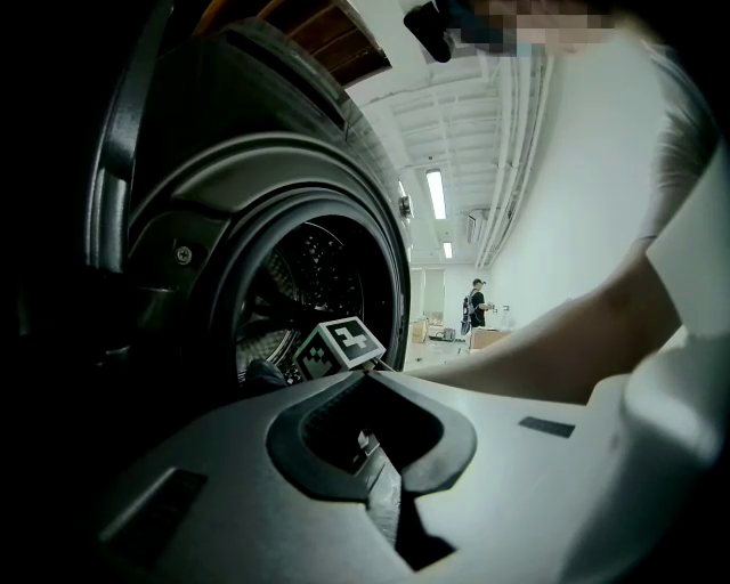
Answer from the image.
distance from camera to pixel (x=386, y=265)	34.0 centimetres
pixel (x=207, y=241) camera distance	8.6 centimetres
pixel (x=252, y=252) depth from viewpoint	11.5 centimetres
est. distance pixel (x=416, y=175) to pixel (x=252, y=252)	259.8 centimetres
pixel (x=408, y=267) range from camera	40.1 centimetres
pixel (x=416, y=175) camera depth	203.6 centimetres
